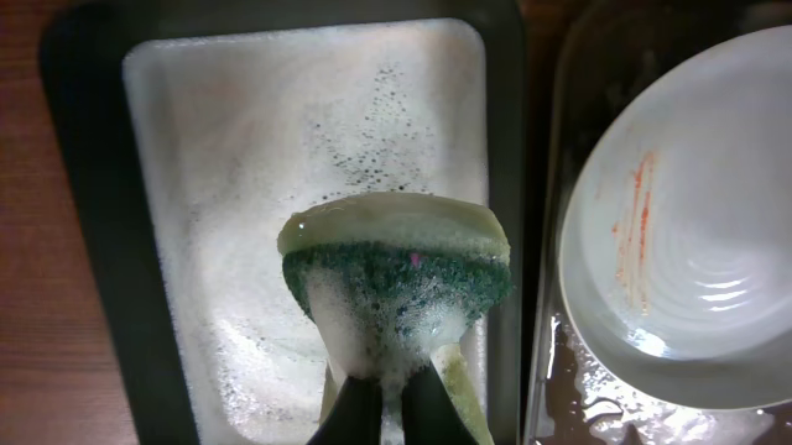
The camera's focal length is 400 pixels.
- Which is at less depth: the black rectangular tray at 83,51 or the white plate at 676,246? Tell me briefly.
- The black rectangular tray is nearer.
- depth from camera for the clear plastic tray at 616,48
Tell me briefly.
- Roughly 18.6cm from the viewpoint.
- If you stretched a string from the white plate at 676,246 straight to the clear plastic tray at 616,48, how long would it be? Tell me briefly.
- I'd say 10.6cm.
